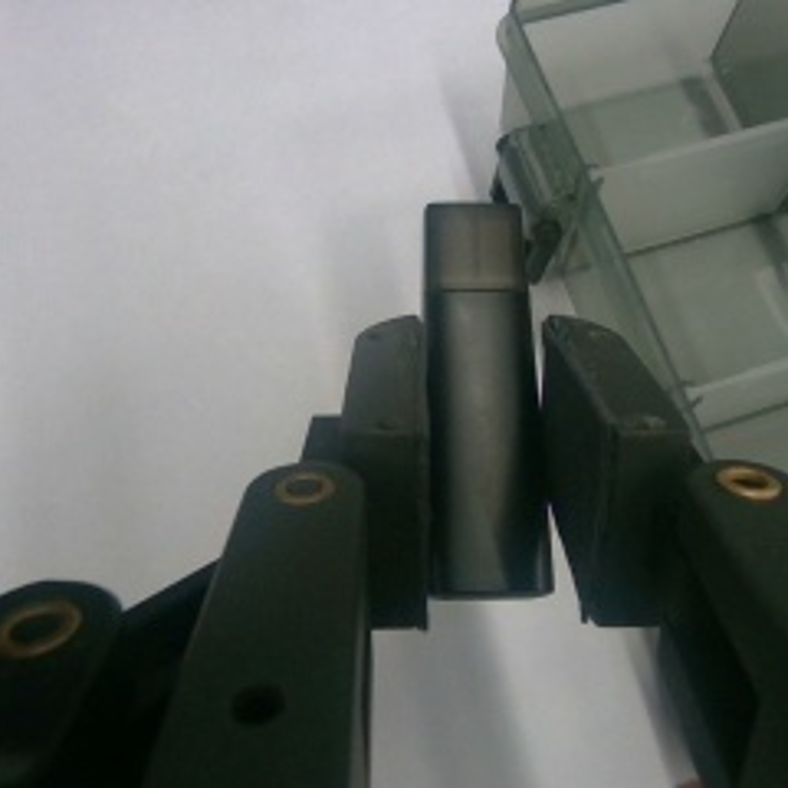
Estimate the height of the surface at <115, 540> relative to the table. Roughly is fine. Its height is 0cm.
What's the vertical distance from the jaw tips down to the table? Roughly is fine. The drop is 5cm.
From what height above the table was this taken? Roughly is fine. It's 16cm up.
